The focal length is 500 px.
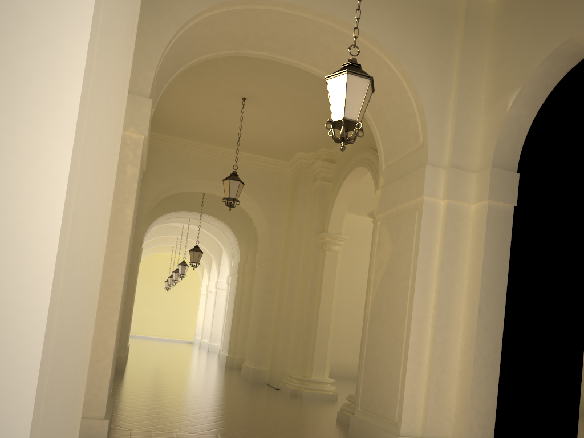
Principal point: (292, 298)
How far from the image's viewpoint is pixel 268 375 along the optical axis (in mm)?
14617

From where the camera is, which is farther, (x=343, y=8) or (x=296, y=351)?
(x=296, y=351)

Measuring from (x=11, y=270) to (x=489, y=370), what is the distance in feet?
20.3

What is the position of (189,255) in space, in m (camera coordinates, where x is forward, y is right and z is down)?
(35.07, -7.23, -3.05)

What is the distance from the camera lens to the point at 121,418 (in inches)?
295

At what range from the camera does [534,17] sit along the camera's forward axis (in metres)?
6.09

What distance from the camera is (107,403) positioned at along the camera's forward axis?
5.77 m

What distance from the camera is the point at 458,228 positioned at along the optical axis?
6.67m

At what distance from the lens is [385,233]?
24.9 feet

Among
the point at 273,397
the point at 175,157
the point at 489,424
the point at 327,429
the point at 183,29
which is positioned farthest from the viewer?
the point at 175,157

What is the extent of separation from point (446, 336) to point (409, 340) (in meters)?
0.51

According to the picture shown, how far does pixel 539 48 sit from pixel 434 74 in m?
1.31

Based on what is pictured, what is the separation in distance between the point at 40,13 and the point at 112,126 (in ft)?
2.87

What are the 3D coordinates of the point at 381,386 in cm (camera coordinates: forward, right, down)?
(706, 127, 125)

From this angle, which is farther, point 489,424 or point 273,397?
point 273,397

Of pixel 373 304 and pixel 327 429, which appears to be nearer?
pixel 373 304

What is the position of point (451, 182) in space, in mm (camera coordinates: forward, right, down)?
(6609, 2109, -1534)

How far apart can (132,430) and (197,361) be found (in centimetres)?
1339

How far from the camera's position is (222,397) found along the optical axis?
10881 millimetres

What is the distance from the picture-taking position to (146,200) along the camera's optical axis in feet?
45.3

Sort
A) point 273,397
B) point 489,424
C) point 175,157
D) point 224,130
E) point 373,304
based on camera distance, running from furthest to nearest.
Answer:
point 175,157
point 224,130
point 273,397
point 373,304
point 489,424

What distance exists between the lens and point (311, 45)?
7.03m

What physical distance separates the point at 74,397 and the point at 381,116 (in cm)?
680
